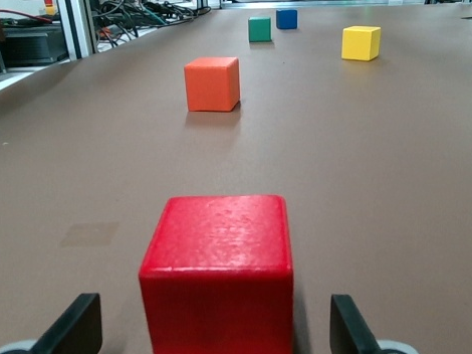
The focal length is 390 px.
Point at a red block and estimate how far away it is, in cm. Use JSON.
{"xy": [216, 272], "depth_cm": 12.1}
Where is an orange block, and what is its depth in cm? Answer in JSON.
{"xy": [212, 78], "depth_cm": 40.3}
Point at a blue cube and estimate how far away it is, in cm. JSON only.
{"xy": [285, 16], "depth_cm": 106.3}
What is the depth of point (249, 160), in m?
0.31
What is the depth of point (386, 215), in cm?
22.9
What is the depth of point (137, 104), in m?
0.46
